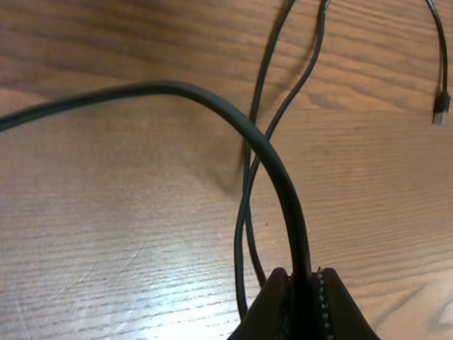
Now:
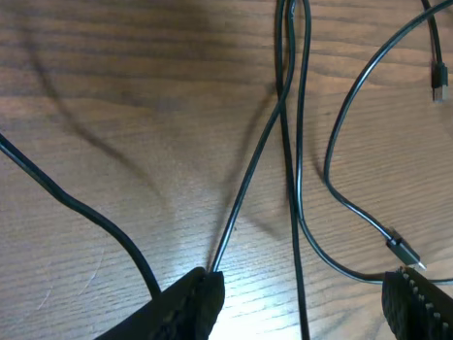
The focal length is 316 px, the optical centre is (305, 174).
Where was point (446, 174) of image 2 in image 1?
[446, 195]
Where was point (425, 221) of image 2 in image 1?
[424, 235]
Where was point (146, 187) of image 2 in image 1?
[193, 176]
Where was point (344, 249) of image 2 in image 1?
[356, 253]
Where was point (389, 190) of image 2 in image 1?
[399, 204]
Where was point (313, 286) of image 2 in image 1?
hidden
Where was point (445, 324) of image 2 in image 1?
on the gripper
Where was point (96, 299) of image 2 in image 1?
[134, 277]
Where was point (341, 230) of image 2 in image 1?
[356, 236]
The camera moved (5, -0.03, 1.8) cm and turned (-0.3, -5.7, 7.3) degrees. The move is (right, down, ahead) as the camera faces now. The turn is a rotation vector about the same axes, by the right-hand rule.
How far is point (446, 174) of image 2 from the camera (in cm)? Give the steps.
In image 1: (446, 195)
Lens distortion: small
Without the rotation = (446, 195) rotated by (0.3, 5.7, -7.3) degrees = (487, 173)
Shift in x = 487 - 446 = 41 px
Pixels from centre = 487 - 305 = 182 px
Depth = (focal length * move right - pixels from centre * move ahead) / shift = (316 * 5 - 182 * 1.8) / 41 = (1580 - 327.6) / 41 = 1252.4 / 41 = 30.5 cm
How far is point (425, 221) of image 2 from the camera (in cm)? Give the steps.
In image 1: (424, 235)
Lens distortion: small
Without the rotation = (424, 235) rotated by (0.3, 5.7, -7.3) degrees = (468, 218)
Shift in x = 468 - 425 = 43 px
Pixels from centre = 468 - 305 = 163 px
Depth = (focal length * move right - pixels from centre * move ahead) / shift = (316 * 5 - 163 * 1.8) / 43 = (1580 - 293.4) / 43 = 1286.6 / 43 = 29.9 cm
